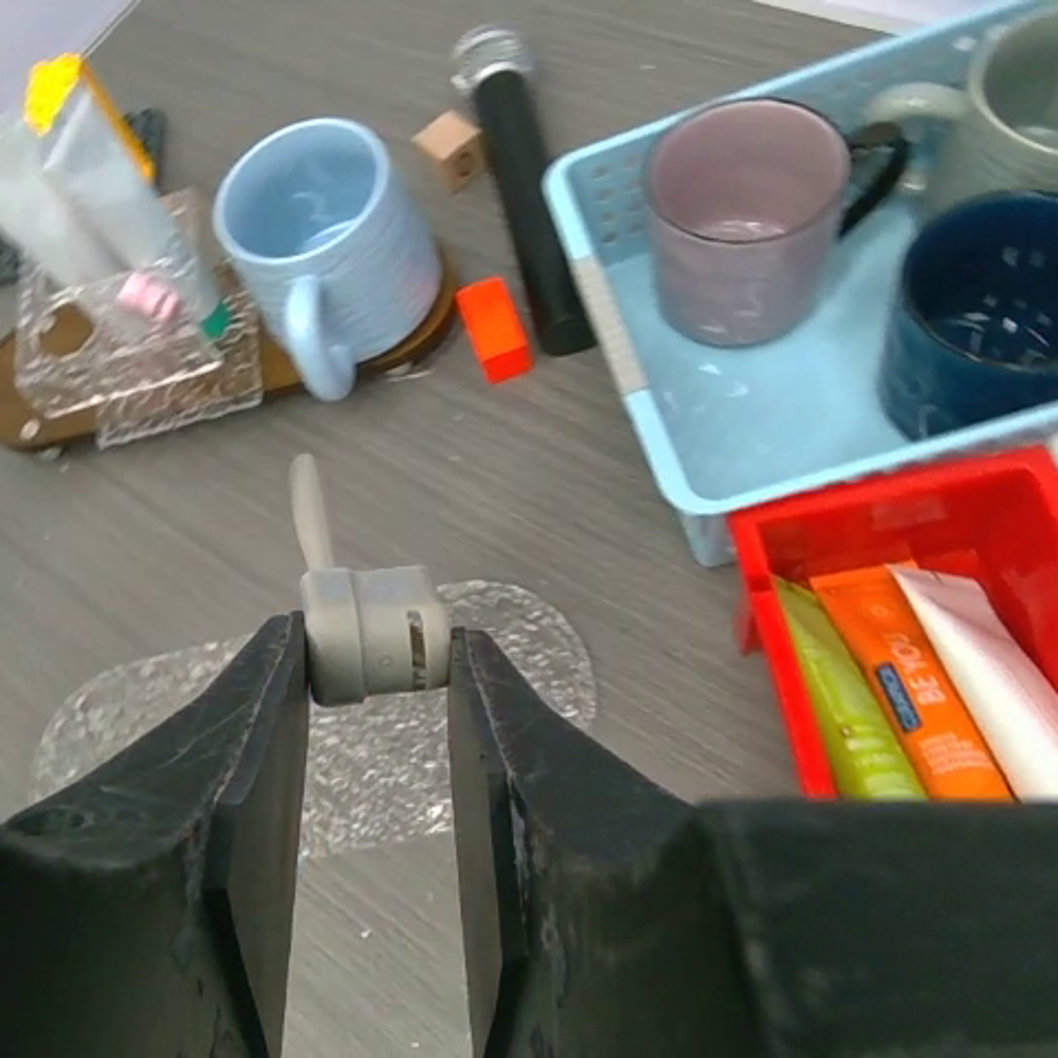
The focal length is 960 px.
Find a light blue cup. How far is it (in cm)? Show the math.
Position in the image: (329, 265)
Edge pixels: (269, 136), (389, 346)
Apparent span = sqrt((389 - 269)^2 + (346 - 136)^2) = 242 px
Physical span: about 12.4 cm
Distance from the camera = focal length * physical span / apparent span = 960 * 12.4 / 242 = 49.2 cm
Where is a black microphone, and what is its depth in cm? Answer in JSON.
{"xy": [490, 54], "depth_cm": 56.8}
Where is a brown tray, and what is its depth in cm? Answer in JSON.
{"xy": [29, 439], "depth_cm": 56.6}
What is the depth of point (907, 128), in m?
0.440
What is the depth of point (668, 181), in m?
0.456
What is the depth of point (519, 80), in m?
0.564
